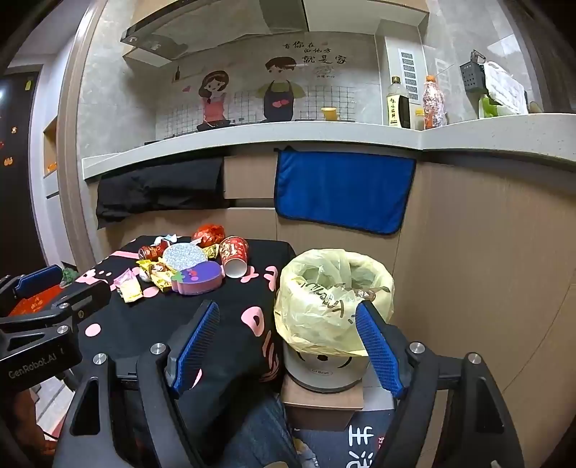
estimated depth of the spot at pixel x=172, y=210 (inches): 27
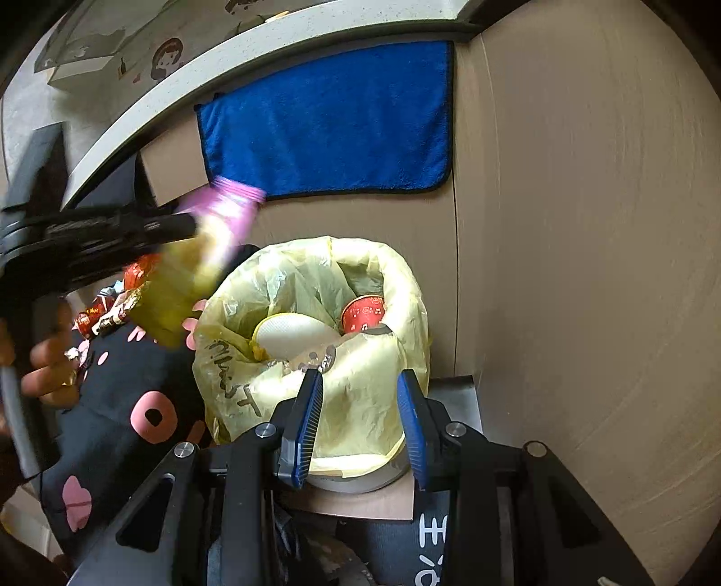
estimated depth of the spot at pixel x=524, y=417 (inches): 11
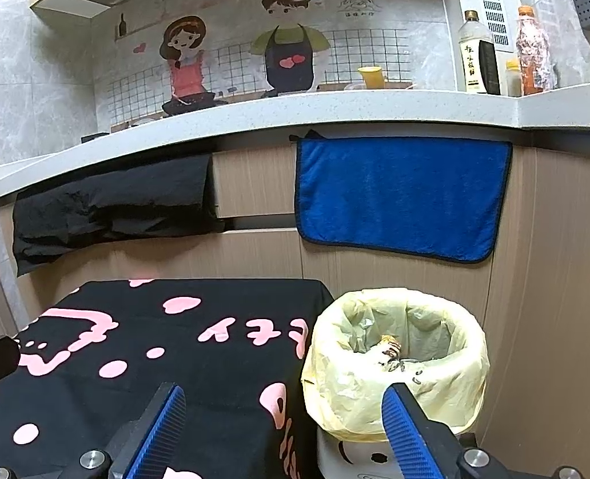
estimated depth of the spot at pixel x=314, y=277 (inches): 26
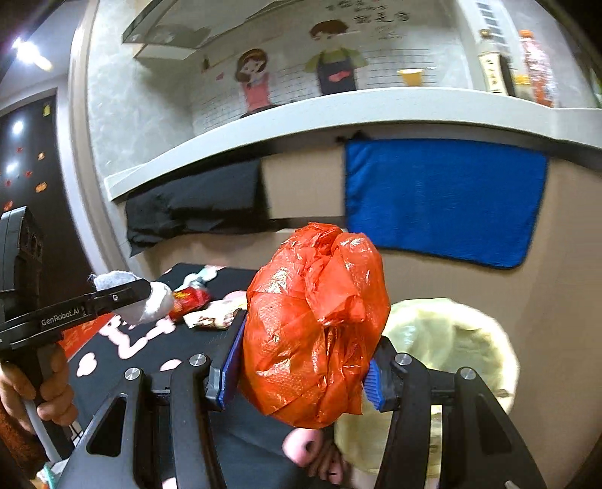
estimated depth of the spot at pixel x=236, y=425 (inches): 9
